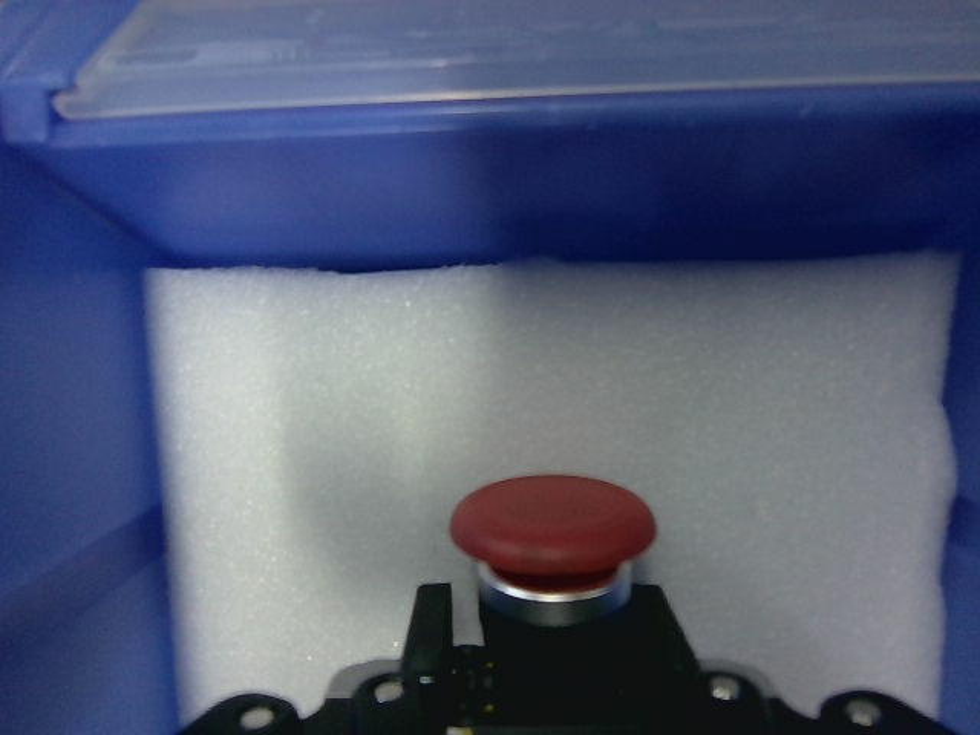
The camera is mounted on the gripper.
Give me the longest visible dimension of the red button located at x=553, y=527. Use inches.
Around 1.6 in, longest side.

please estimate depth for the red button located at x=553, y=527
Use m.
Roughly 0.135 m from the viewpoint.

